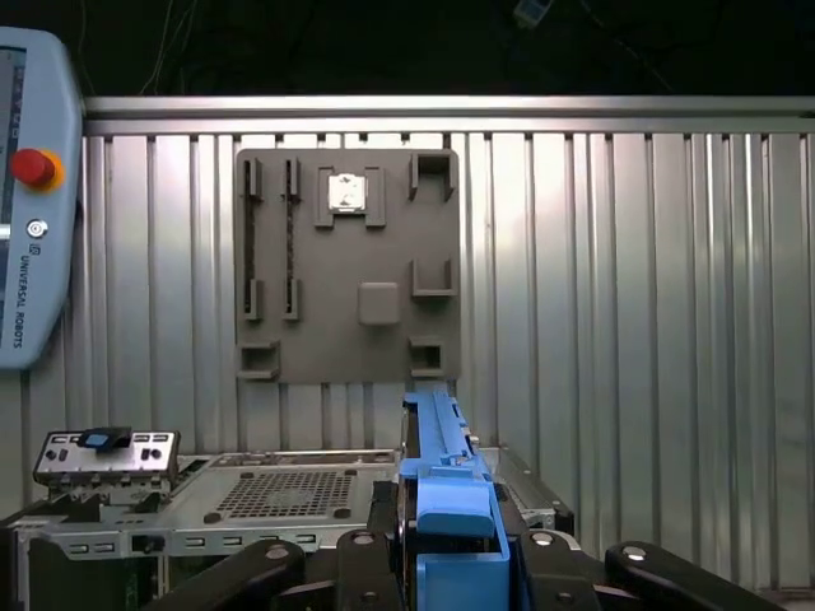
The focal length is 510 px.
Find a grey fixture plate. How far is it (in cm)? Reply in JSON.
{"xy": [347, 261], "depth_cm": 46.6}
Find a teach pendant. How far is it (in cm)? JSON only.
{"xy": [33, 191], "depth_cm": 42.6}
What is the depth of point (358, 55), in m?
1.30
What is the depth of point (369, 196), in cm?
45.9
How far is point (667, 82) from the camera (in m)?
1.35
